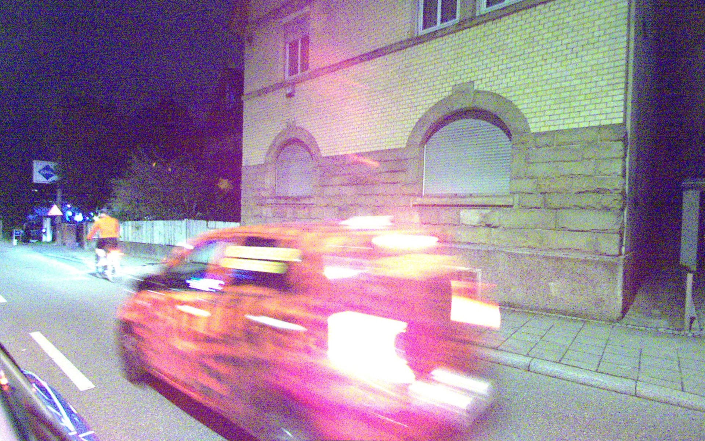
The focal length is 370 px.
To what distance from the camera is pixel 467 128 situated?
261 inches

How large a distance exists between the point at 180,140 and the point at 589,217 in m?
41.4

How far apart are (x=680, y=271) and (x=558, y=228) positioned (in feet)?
18.5

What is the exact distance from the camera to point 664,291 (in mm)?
6702

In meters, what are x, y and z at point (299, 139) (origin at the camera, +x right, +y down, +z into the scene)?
(-1.24, -2.04, 9.64)

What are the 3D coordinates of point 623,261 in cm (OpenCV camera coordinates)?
(365, 54, 483)

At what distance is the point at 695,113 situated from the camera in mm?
16199

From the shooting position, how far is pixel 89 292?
8227mm

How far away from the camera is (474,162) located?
21.2 ft

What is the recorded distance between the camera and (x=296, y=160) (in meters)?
9.69

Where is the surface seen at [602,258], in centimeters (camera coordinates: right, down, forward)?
(351, 52, 502)

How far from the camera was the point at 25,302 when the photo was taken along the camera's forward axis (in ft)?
23.6

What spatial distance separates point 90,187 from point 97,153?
9.43 ft

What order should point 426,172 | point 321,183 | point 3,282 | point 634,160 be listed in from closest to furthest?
1. point 634,160
2. point 426,172
3. point 321,183
4. point 3,282

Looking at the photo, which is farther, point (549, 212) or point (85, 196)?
point (85, 196)

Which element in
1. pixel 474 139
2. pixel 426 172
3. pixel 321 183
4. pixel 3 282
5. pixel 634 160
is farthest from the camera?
pixel 3 282

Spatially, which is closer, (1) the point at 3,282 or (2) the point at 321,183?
(2) the point at 321,183

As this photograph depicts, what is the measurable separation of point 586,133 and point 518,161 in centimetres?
95

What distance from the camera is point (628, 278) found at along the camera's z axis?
191 inches

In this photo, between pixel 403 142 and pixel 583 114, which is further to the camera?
pixel 403 142

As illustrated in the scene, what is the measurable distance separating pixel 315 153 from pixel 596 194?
5.79m

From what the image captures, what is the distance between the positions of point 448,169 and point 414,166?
65 cm

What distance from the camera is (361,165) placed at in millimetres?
7872
